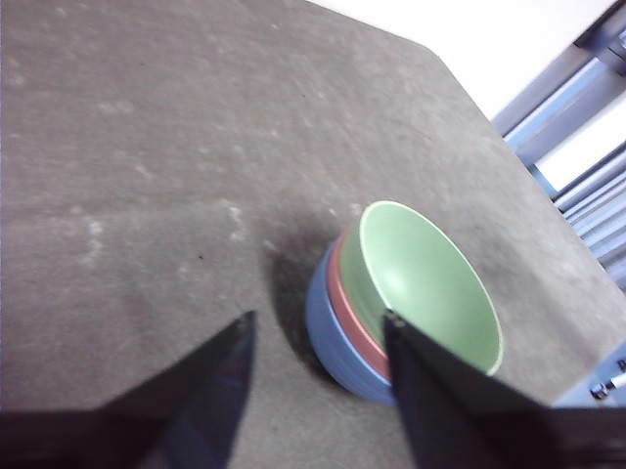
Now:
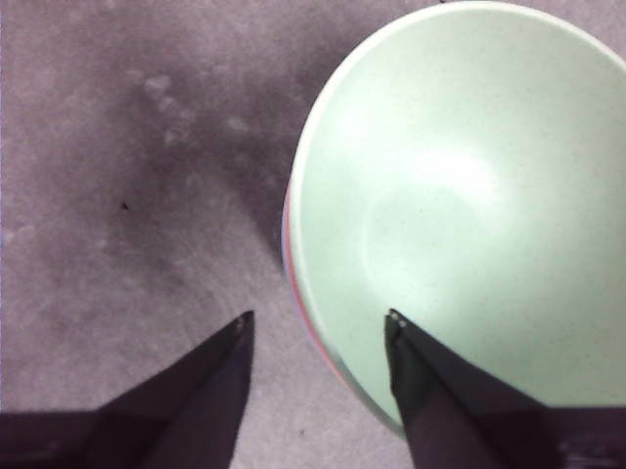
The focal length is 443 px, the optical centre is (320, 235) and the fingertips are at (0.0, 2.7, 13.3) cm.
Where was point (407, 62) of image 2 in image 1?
[377, 227]
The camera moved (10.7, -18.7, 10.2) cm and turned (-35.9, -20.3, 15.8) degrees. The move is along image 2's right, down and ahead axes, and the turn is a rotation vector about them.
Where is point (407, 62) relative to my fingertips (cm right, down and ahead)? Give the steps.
Match in image 1: (377, 227)
Lens distortion: small
Corrected for the turn = (377, 227) rotated by (35.9, 20.3, -15.8) degrees = (543, -178)
Disparity in y = -178 − 62 = -240 px
Pixels from centre = -178 − 235 = -413 px
Depth = (focal length × move down − pixels from centre × move ahead) ÷ disparity = (443 × (-18.7) − (-413) × 10.2) ÷ (-240) = (-8284.1 − (-4212.6)) ÷ (-240) = -4071.5 ÷ (-240) = 17.0 cm
Right of the camera = (x − centre x) × depth ÷ focal length = (407 − 320) × 17.0 ÷ 443 = 3.3 cm
Down from the camera = (y − centre y) × depth ÷ focal length = (62 − 235) × 17.0 ÷ 443 = -6.6 cm
From the fingertips = (right, down, depth) − fingertips = (3.3, -6.6, 17.0) − (0.0, 2.7, 13.3) = (3.3, -9.3, 3.7) cm
Between the fingers? no
